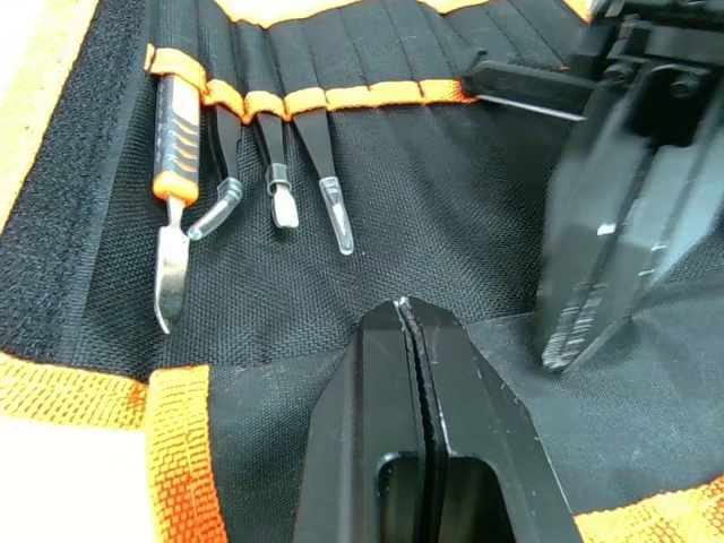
Compared with the surface at (656, 182), is the surface at (401, 212) closer to the camera?
(A) No
(B) Yes

(A) No

Compared with the surface at (691, 27), is the surface at (43, 477) closer to the camera?
(A) No
(B) Yes

(B) Yes

What depth does the camera see the surface at (146, 330) at?
(A) 16.5 cm
(B) 9.5 cm

(B) 9.5 cm

Is the separation between the surface at (258, 388) and the camera under 20 cm?
(A) No
(B) Yes

(B) Yes

Camera distance of the surface at (647, 217)?
(A) 9.1 cm
(B) 19.7 cm

(A) 9.1 cm

Give me the direct distance from the surface at (146, 330) to the surface at (656, 182).
(A) 5.6 cm
(B) 7.9 cm
(C) 11.3 cm
(D) 16.0 cm

(C) 11.3 cm

